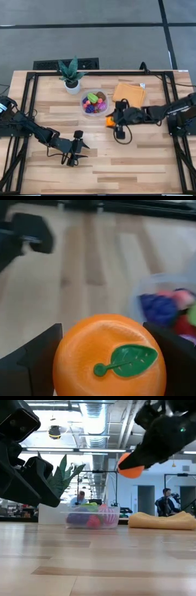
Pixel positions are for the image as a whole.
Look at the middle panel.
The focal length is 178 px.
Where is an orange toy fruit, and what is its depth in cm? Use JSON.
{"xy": [110, 358], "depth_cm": 7.4}
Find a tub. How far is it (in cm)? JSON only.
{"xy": [184, 317], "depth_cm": 23.8}
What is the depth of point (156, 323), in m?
0.23
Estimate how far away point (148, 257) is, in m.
0.38
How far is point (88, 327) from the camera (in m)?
0.08
